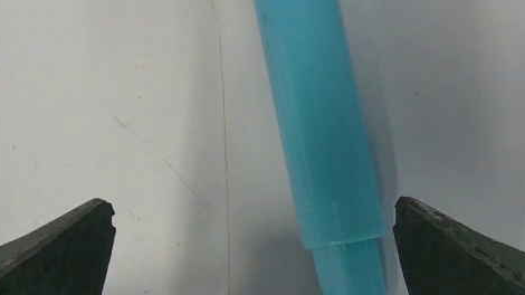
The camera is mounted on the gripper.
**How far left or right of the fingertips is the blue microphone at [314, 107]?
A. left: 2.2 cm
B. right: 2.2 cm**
B

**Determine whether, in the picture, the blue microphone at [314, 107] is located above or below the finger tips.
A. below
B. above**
B

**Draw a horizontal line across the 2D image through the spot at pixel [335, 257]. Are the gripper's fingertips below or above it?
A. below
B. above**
B

